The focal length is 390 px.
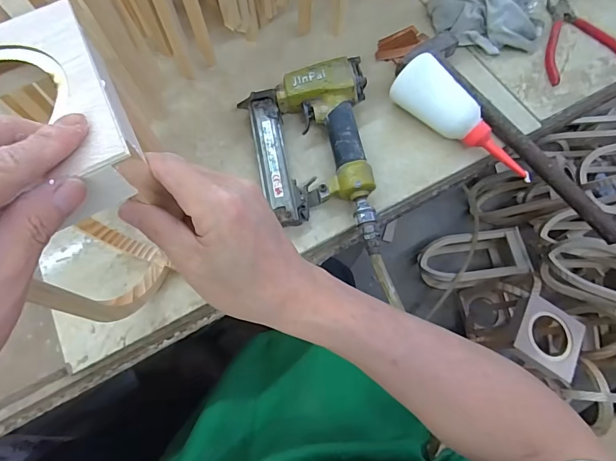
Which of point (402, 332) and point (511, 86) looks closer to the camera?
point (402, 332)

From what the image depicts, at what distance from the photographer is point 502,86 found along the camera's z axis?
501 millimetres

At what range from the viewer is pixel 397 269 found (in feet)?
3.717

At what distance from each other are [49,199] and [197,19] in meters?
0.357

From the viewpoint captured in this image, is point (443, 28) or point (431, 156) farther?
point (443, 28)

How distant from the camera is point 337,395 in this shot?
1.552 feet

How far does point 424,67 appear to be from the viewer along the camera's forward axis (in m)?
0.436

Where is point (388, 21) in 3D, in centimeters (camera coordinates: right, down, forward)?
(11.4, -30.0, 53.8)

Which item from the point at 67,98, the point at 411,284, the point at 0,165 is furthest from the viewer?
the point at 411,284

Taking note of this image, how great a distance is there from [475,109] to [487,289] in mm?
790

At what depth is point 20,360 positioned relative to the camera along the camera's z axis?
1.289 feet

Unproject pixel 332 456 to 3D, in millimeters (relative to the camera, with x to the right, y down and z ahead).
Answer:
(25, 233, 416)

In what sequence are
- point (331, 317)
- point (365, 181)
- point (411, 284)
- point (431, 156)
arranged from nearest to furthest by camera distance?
point (331, 317), point (365, 181), point (431, 156), point (411, 284)

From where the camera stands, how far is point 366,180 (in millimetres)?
410

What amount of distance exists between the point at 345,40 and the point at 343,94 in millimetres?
133

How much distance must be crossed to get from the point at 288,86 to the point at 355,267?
0.746 m

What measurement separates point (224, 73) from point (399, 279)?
80.7cm

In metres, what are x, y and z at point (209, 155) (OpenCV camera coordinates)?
(-0.122, -0.095, 0.467)

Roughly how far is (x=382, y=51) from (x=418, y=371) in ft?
1.412

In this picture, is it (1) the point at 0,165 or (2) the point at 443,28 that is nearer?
(1) the point at 0,165

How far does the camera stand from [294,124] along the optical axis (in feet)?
1.555

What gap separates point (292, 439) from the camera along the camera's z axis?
0.472 meters

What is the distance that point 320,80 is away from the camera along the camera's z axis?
44.4cm
